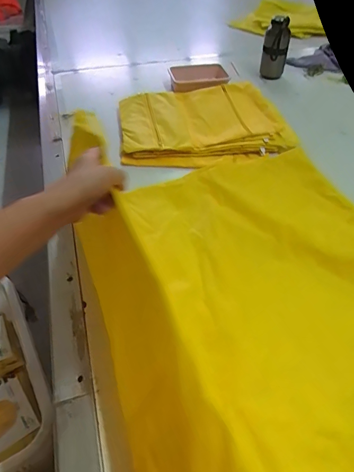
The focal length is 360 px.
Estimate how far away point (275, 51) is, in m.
1.13
